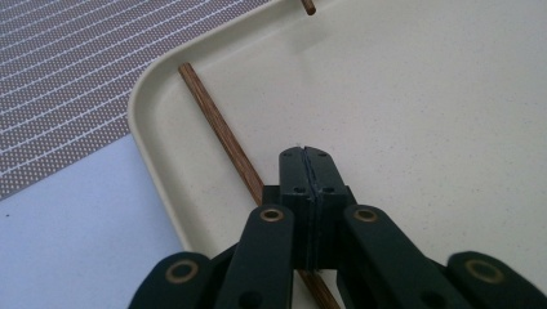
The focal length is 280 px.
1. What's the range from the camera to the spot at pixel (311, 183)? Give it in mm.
84 mm
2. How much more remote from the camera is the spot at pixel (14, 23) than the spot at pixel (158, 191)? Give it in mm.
70 mm
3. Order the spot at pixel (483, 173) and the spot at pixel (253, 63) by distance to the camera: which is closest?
The spot at pixel (483, 173)
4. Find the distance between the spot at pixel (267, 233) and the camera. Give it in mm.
65 mm
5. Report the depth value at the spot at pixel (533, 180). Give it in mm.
112 mm
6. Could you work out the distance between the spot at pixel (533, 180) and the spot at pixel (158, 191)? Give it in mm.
150 mm
